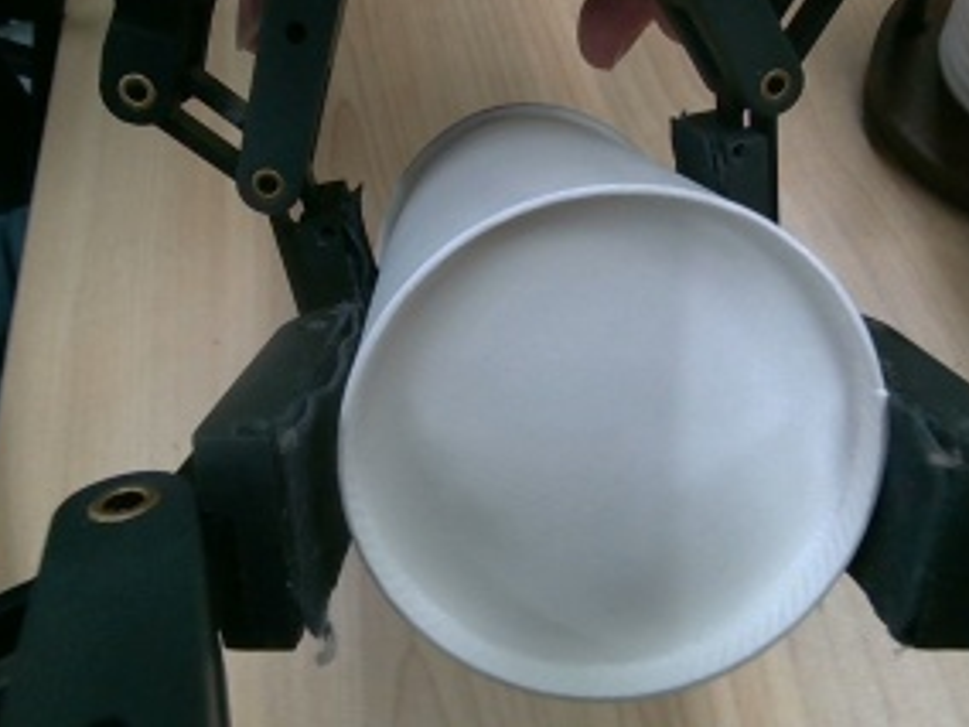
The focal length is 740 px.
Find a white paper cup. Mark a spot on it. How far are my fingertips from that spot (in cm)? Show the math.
Where the fingertips would meet: pixel (575, 373), depth ~ 11.2 cm
White paper cup: pixel (612, 459), depth ~ 7.7 cm
Ahead = object depth - fingertip depth = 7.7 - 11.2 = -3.5 cm
Right of the fingertips ~ 0.1 cm
Down from the fingertips ~ 0.6 cm
Distance = sqrt(ahead**2 + right**2 + down**2) = sqrt((-3.5)**2 + 0.1**2 + 0.6**2) = 3.6 cm
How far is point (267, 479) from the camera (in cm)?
6.8
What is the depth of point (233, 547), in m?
0.07
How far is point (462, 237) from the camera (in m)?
0.07
